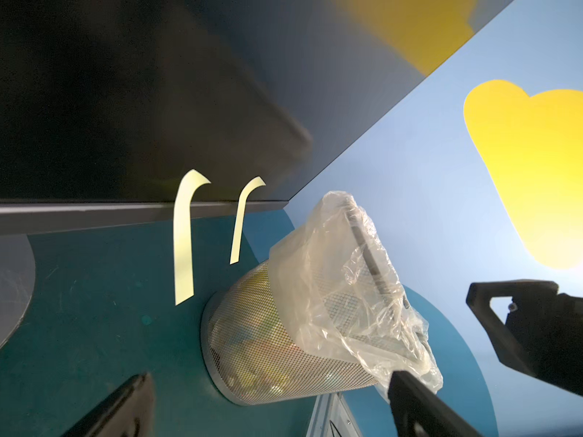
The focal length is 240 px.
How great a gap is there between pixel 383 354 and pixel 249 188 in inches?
7.32

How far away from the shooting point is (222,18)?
7.7 cm

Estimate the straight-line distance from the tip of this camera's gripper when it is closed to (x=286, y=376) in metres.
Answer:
0.243

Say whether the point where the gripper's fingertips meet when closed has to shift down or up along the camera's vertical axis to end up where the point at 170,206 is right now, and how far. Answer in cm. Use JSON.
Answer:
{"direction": "up", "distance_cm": 6.2}

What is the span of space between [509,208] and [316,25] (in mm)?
576

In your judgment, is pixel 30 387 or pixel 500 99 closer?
pixel 30 387

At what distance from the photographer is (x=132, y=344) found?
0.260m

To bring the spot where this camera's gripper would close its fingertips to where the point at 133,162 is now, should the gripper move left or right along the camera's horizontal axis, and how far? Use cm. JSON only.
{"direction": "left", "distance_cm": 5.8}

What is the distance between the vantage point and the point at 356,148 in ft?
1.890

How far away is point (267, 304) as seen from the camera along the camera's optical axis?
299 mm

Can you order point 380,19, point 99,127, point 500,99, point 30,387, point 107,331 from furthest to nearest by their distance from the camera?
1. point 500,99
2. point 107,331
3. point 30,387
4. point 380,19
5. point 99,127

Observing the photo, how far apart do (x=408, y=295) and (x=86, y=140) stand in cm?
63.8

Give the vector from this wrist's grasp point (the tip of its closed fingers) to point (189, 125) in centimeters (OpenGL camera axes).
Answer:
(-3.6, 9.2, -1.0)

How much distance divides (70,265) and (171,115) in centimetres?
25.7

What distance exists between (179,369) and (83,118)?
0.317m

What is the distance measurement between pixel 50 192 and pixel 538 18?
27.22 inches

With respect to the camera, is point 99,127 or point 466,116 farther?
point 466,116

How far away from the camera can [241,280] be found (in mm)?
362

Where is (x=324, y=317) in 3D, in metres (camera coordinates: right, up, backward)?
(0.032, -0.094, -0.243)

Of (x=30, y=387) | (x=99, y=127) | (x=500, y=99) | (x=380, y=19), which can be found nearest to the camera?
(x=99, y=127)

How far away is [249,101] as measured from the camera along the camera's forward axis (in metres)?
0.117

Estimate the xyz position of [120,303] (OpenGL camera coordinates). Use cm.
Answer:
(-20.1, -9.4, -26.9)

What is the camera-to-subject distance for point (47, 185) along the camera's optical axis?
0.079m

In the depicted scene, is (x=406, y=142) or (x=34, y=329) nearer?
(x=34, y=329)

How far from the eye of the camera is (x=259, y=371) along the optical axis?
0.996 ft

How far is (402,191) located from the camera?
1.836ft

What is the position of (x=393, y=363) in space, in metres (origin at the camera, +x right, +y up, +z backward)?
(0.093, -0.125, -0.226)
